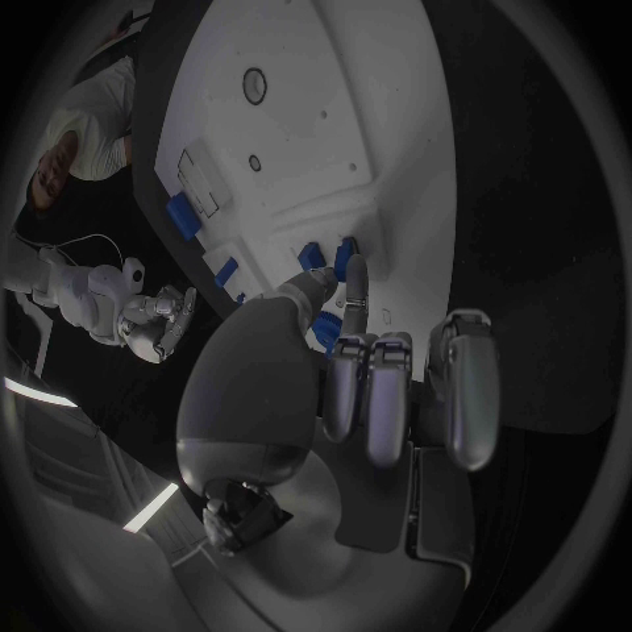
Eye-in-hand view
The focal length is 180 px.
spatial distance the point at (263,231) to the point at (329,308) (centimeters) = 11.0
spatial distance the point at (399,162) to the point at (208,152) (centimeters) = 18.6
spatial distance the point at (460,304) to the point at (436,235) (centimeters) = 6.1
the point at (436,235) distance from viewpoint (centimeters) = 10.1
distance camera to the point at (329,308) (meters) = 0.224
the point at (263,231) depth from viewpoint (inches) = 7.3
